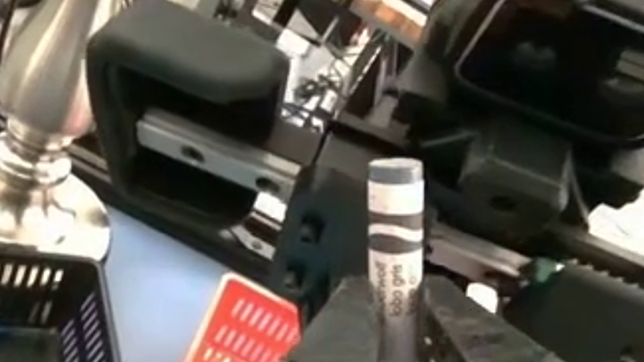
Can you tell how far the surface at 450,40 is from the camera? Tell me briefly.
The depth of the surface at 450,40 is 13.8 cm.

Camera-to-surface at 10,283 range? Answer in a sentence.
The surface at 10,283 appears at a camera distance of 36.5 cm.

how far away is the surface at 621,311 from the camera in this shot
Answer in a sentence.
The surface at 621,311 lies at roughly 13.7 cm from the camera.

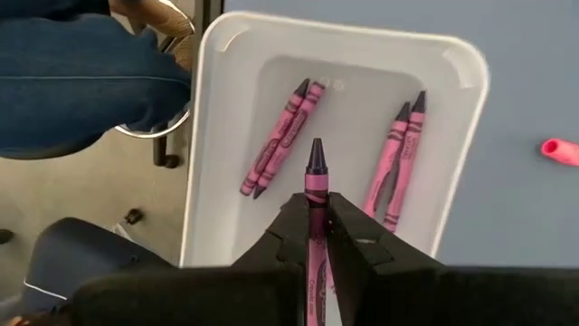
Can you tell how far the surface at 210,194 is from the camera? Tell me briefly.
The depth of the surface at 210,194 is 19.1 cm.

Camera-to-surface at 411,47 range? Answer in a sentence.
The surface at 411,47 appears at a camera distance of 17.8 cm.

how far away is the surface at 303,165 from the camera in this shot
Answer in a sentence.
The surface at 303,165 lies at roughly 20.2 cm from the camera.

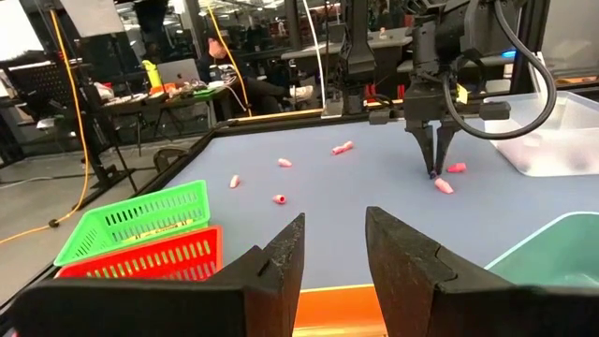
Can you tell how far the surface at 558,247 is from the camera? Tell me briefly.
The depth of the surface at 558,247 is 24.0 cm.

Camera-to-surface at 494,44 range? Answer in a sentence.
The surface at 494,44 appears at a camera distance of 32.7 cm.

how far away is the surface at 438,21 from the camera in this shot
Answer in a sentence.
The surface at 438,21 lies at roughly 37.1 cm from the camera.

